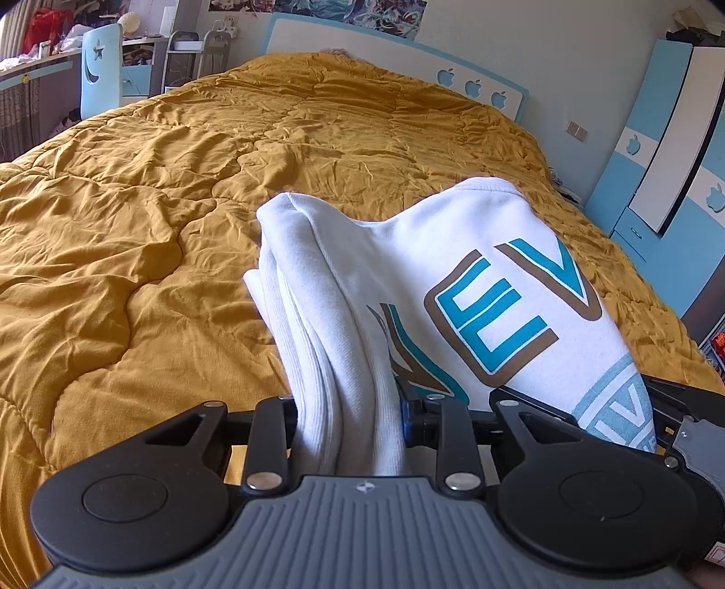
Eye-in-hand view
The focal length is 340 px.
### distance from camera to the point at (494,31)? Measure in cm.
138.5 cm.

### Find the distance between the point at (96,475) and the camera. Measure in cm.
4.8 cm.

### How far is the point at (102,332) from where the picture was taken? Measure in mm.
170 mm.

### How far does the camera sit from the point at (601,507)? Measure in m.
0.044 m.

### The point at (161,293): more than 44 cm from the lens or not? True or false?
False.

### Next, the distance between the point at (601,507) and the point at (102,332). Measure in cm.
25.0 cm.

